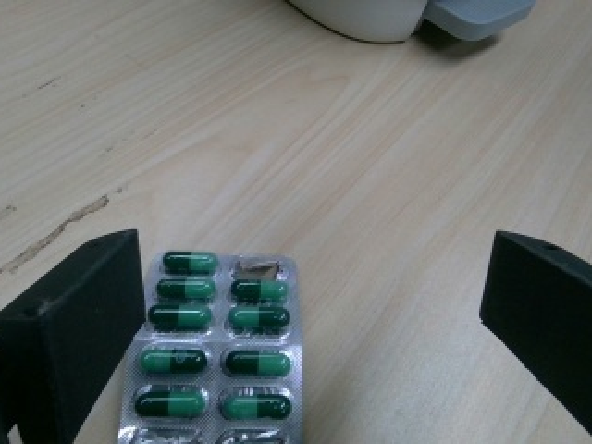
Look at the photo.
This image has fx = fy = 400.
How far away does the point at 28,187 sit from the point where this was shot, in cm? Digits only.
17

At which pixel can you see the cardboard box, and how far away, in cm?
no cardboard box in this image

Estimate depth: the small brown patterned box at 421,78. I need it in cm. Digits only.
not in this picture

